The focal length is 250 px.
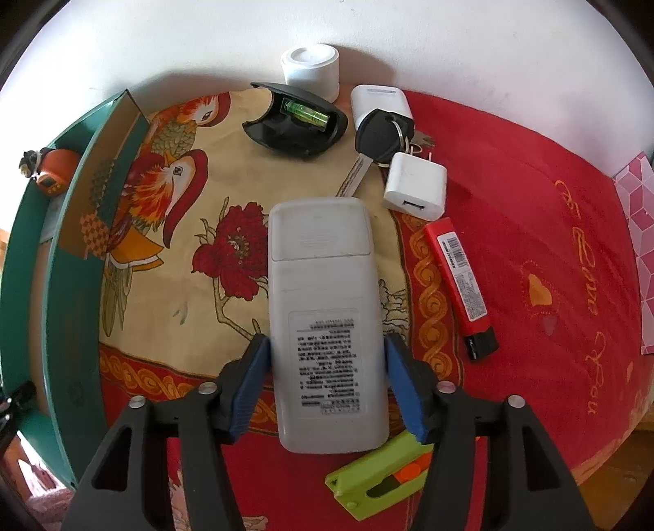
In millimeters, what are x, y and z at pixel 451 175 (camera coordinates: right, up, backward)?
(90, 72, -156)

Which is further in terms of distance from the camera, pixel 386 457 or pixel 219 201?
pixel 219 201

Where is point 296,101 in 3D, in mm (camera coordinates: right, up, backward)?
(-20, 120, -142)

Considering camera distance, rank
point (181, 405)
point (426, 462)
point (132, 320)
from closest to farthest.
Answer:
point (181, 405) → point (426, 462) → point (132, 320)

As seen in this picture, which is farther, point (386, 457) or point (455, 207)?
point (455, 207)

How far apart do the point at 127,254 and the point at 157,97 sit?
0.174 meters

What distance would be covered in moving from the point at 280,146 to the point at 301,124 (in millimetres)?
24

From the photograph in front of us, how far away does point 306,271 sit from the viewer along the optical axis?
4.39 inches

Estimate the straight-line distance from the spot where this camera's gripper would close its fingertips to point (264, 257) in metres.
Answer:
0.059

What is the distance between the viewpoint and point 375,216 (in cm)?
14.0

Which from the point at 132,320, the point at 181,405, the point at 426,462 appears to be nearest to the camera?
the point at 181,405

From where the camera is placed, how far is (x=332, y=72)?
0.144 meters

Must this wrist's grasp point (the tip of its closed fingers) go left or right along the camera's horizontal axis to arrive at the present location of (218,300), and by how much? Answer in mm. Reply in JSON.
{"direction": "left", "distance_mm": 61}

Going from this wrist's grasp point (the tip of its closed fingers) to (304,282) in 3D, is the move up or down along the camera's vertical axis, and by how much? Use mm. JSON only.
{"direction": "up", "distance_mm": 34}

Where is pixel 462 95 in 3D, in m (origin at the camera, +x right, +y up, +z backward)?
(0.137, 0.182, -0.178)

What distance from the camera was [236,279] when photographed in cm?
13.3

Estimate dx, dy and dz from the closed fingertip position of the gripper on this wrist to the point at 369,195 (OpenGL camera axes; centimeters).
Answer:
(2.4, 8.4, -1.5)

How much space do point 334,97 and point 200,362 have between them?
212 mm

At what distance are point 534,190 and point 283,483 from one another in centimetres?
28.5

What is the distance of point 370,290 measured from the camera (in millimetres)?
109

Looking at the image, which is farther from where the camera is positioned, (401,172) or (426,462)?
(401,172)

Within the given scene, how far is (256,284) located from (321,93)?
5.97 inches

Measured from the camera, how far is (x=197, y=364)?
0.394 ft

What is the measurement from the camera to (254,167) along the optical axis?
0.154 meters

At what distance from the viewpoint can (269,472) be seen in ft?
0.339

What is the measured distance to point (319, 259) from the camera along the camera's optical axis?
4.43 inches

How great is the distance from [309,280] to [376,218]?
0.191 feet
